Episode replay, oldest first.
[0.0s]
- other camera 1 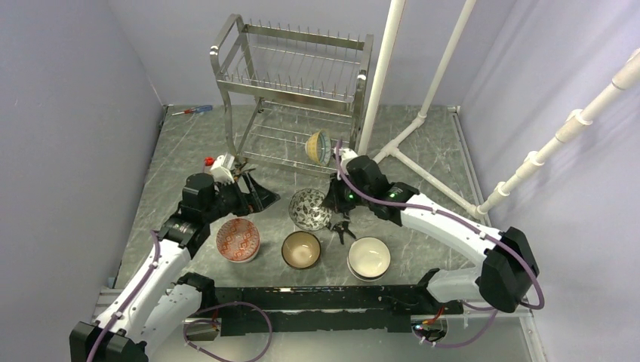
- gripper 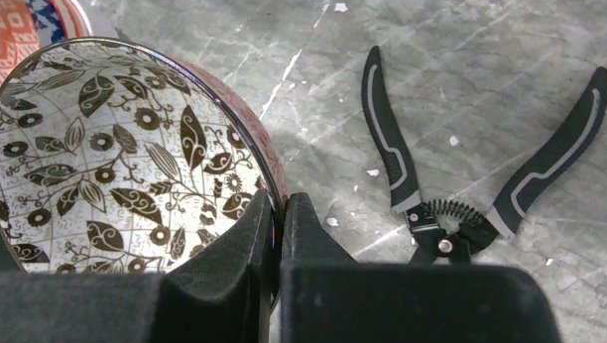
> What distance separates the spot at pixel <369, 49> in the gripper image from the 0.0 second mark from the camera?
Approx. 27.2 cm.
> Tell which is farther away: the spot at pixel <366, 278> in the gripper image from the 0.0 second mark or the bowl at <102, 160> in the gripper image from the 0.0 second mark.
The bowl at <102, 160> in the gripper image from the 0.0 second mark.
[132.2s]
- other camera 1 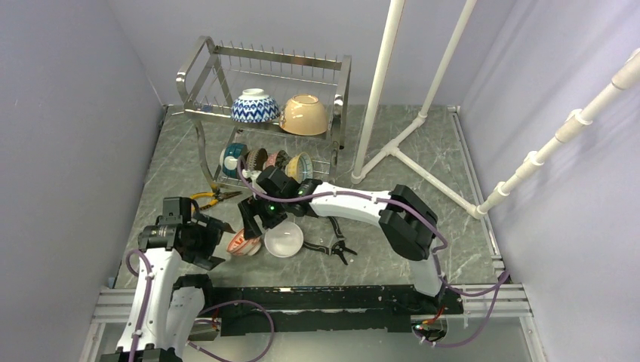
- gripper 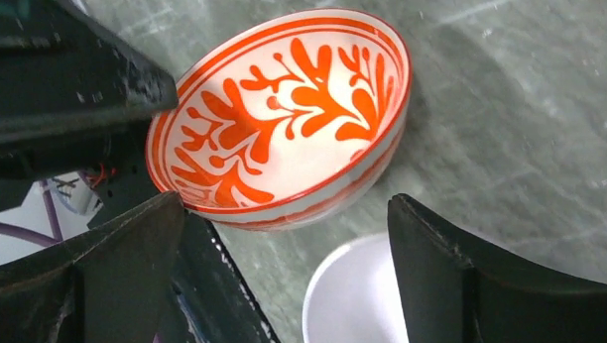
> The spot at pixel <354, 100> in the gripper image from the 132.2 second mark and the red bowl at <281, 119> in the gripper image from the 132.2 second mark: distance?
Approx. 3.6 cm.
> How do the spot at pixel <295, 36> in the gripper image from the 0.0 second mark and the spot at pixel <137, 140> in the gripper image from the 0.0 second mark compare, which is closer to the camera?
The spot at pixel <137, 140> in the gripper image from the 0.0 second mark.
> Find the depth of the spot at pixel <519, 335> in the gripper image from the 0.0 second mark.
Approx. 3.2 cm.
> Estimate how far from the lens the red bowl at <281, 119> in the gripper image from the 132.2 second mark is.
Approx. 20.3 cm.
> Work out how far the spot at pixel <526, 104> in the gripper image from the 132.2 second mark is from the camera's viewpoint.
Approx. 17.8 cm.
